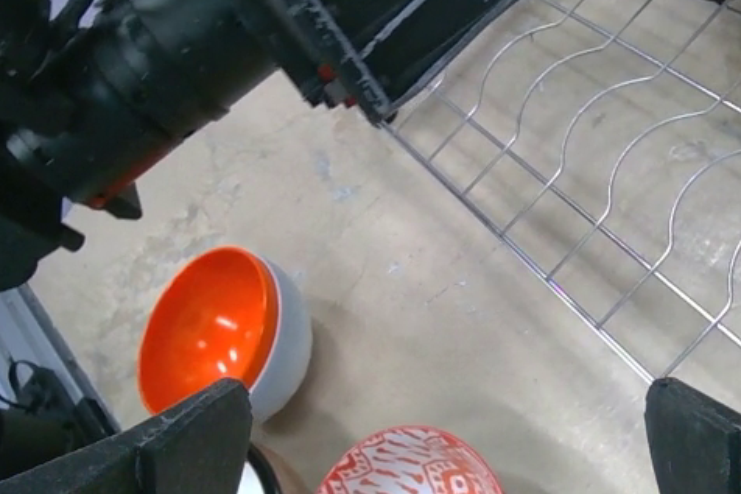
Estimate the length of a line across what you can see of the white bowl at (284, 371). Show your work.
Real size ≈ 8.1 cm
Opposite edges: (277, 410), (288, 277)
Size in pixels = √((288 − 277)² + (410 − 277)²) = 133 px
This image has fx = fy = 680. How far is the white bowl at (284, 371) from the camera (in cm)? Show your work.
Distance from the camera = focal length × real size / size in pixels = 680 × 8.1 / 133 = 41.4 cm
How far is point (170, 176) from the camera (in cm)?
60.9
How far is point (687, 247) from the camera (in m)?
0.350
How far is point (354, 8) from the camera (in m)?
0.232
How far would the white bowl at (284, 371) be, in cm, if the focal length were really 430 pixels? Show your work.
Distance from the camera = focal length × real size / size in pixels = 430 × 8.1 / 133 = 26.2 cm
